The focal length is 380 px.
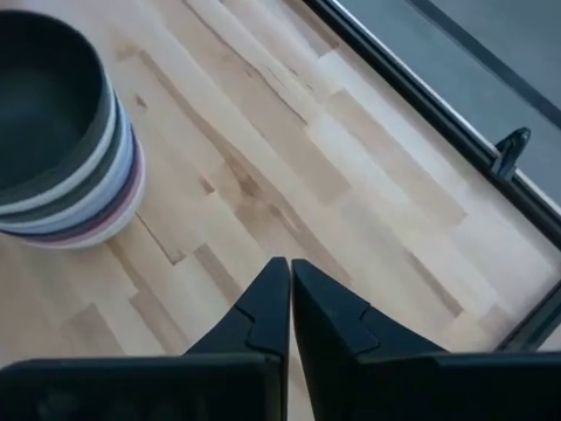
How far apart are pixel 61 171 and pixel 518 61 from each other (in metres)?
1.954

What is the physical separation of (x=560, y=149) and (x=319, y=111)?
1487mm

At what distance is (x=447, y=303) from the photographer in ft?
1.374

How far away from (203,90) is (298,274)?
0.437 m

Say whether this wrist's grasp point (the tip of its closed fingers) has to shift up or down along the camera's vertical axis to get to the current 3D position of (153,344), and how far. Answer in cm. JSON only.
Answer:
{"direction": "down", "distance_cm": 11.8}

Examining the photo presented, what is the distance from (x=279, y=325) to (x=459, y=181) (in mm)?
461

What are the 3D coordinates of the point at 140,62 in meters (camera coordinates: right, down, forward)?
(-0.185, -0.195, 0.490)

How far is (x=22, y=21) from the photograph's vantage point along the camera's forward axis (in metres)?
0.267

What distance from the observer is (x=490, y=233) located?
0.451 metres

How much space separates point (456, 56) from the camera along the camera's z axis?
1660 millimetres

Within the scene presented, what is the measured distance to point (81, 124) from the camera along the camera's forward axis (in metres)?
0.314

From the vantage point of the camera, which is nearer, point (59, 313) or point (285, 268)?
point (285, 268)

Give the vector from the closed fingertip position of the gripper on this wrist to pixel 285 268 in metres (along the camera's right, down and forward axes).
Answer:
(-0.004, -0.003, -0.012)

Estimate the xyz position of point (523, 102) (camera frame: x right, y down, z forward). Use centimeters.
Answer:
(100.0, -44.7, 160.1)

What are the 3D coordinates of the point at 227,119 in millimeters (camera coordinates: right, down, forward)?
(-67, -114, 473)

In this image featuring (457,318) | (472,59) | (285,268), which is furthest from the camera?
(472,59)

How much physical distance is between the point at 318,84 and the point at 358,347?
18.88 inches

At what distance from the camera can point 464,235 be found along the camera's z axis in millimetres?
447

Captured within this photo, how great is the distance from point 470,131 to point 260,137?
0.861ft

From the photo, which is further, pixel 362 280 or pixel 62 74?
pixel 362 280

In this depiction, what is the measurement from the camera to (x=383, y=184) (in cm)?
46.1

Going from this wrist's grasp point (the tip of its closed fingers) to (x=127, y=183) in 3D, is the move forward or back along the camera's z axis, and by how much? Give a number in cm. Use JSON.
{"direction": "forward", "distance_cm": 22.4}

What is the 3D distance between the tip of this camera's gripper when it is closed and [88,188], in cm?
22.6

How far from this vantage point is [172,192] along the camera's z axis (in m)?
0.435

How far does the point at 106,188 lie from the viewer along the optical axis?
0.978 ft

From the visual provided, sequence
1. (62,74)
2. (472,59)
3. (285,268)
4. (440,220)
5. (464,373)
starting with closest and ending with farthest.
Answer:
(464,373) < (285,268) < (62,74) < (440,220) < (472,59)
